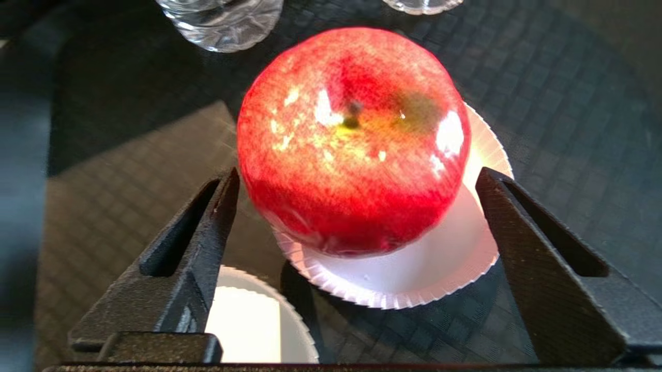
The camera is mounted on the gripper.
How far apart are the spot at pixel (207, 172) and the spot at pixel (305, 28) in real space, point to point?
Straight line: 10.9 centimetres.
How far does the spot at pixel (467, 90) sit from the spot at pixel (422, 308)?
Roughly 11.2 centimetres.
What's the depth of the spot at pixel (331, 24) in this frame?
21.1 centimetres from the camera.
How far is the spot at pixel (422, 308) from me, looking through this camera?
Its depth is about 15.2 centimetres.
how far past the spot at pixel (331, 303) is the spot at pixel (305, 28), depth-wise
I'd say 5.5 centimetres.
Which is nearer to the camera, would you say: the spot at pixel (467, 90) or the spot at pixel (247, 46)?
The spot at pixel (467, 90), it seems.
